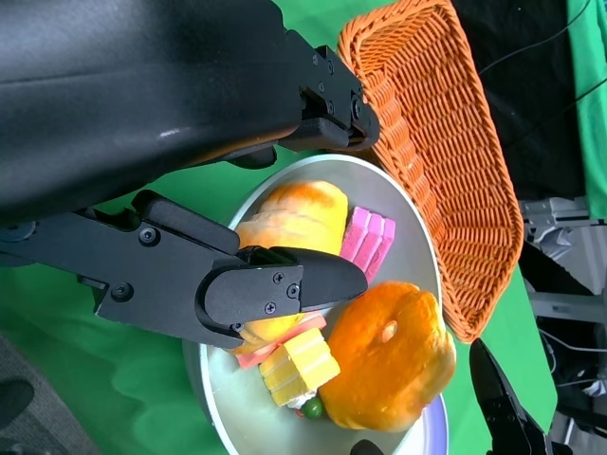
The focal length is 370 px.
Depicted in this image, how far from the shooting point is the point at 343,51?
0.244 metres

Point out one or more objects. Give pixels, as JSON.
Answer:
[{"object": "bowl", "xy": [213, 392]}, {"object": "bread roll", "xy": [295, 213]}, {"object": "cake cube", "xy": [299, 364]}]

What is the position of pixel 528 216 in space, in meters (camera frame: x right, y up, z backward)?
(0.549, 0.029, -0.926)

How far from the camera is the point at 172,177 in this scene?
0.255 m

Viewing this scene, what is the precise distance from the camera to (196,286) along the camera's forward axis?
0.104 meters

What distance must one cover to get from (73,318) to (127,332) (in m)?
0.032

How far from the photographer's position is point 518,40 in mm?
772

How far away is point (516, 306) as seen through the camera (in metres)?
0.586

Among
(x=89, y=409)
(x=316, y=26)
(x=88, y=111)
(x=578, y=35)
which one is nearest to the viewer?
(x=88, y=111)

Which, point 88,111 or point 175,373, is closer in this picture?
point 88,111

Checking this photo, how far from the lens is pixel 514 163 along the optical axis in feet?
2.996

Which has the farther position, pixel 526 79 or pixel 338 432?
pixel 526 79

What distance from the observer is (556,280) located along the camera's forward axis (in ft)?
4.005

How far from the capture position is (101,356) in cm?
22.2

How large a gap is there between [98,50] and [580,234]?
2.846 m

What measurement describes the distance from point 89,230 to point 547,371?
0.784m

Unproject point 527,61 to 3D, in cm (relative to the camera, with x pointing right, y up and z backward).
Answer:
(46.5, 35.7, -78.4)

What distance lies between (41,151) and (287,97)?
2.36 inches
